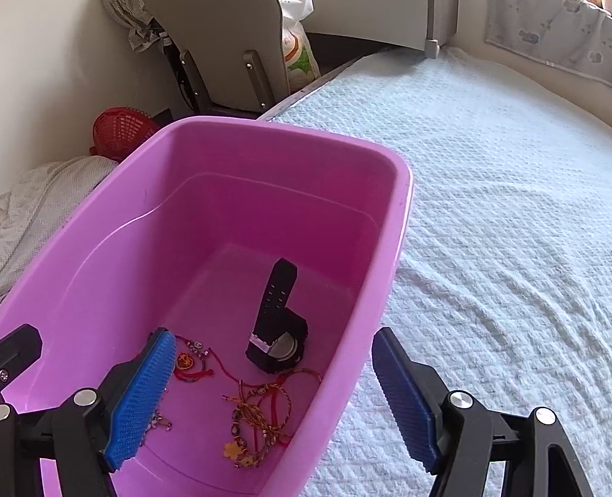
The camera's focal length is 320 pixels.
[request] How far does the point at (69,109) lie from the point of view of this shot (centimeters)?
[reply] roughly 84.3 centimeters
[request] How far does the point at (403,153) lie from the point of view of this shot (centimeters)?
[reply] roughly 52.9 centimeters
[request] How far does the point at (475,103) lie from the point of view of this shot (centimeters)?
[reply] roughly 65.9 centimeters
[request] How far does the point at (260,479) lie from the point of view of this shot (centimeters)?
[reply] roughly 24.9 centimeters
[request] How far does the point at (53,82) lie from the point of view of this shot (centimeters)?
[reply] roughly 73.6 centimeters
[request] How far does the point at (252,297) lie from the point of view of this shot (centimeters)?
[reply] roughly 37.5 centimeters
